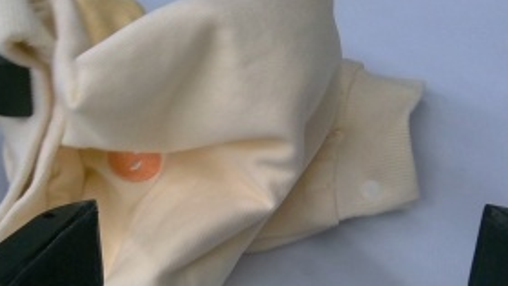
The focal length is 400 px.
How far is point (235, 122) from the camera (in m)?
0.12
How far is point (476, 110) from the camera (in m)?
0.20
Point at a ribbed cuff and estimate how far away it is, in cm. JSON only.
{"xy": [379, 163], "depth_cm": 18.8}
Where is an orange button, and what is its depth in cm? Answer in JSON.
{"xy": [133, 164], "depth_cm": 17.4}
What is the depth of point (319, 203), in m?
0.19
